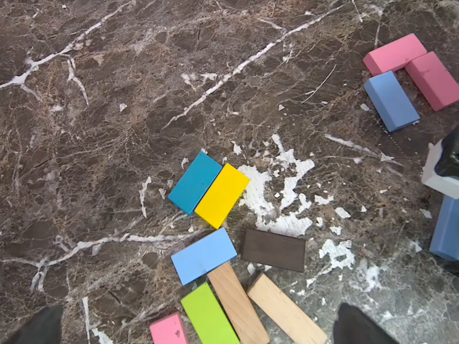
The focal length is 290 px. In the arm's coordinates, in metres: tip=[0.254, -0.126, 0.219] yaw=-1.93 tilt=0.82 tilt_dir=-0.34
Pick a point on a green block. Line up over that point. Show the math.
Green block: at (205, 313)
Spot straight below the gripper: (201, 286)
Offset right in the picture: about 0.004 m
Offset up in the picture: about -0.021 m
Picture right, in the arm's axes = (cos(yaw), sin(yaw)) = (cos(-1.93), sin(-1.93)) = (-0.352, -0.936)
Picture up, in the arm's axes = (-sin(yaw), cos(yaw)) = (0.936, -0.352)
Move = offset right * picture right + offset up * picture up = 0.004 * (-0.352, -0.936) + (-0.021) * (0.936, -0.352) = (-0.021, 0.004) m
Target = tip + move = (0.254, -0.126) + (-0.021, 0.004) = (0.233, -0.122) m
Length of the move = sqrt((-0.021)^2 + 0.004^2) = 0.021 m
Lined up already (within 0.02 m)? 0.021 >= 0.02, so no
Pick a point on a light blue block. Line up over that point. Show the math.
Light blue block: at (211, 250)
Spot straight below the gripper: (201, 286)
Offset right in the picture: about 0.010 m
Offset up in the picture: about 0.031 m
Picture right, in the arm's axes = (cos(yaw), sin(yaw)) = (cos(-1.93), sin(-1.93)) = (-0.352, -0.936)
Picture up, in the arm's axes = (-sin(yaw), cos(yaw)) = (0.936, -0.352)
Move = offset right * picture right + offset up * picture up = 0.010 * (-0.352, -0.936) + 0.031 * (0.936, -0.352) = (0.025, -0.020) m
Target = tip + move = (0.254, -0.126) + (0.025, -0.020) = (0.279, -0.146) m
Length of the move = sqrt(0.025^2 + (-0.020)^2) = 0.032 m
Lined up already (within 0.02 m)? 0.032 >= 0.02, so no
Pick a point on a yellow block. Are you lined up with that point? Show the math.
Yellow block: at (231, 182)
Spot straight below the gripper: (201, 286)
Offset right in the picture: about 0.032 m
Offset up in the picture: about 0.095 m
Picture right, in the arm's axes = (cos(yaw), sin(yaw)) = (cos(-1.93), sin(-1.93)) = (-0.352, -0.936)
Picture up, in the arm's axes = (-sin(yaw), cos(yaw)) = (0.936, -0.352)
Move = offset right * picture right + offset up * picture up = 0.032 * (-0.352, -0.936) + 0.095 * (0.936, -0.352) = (0.078, -0.063) m
Target = tip + move = (0.254, -0.126) + (0.078, -0.063) = (0.332, -0.189) m
Length of the move = sqrt(0.078^2 + (-0.063)^2) = 0.100 m
Lined up (within 0.02 m)? 0.100 >= 0.02, so no
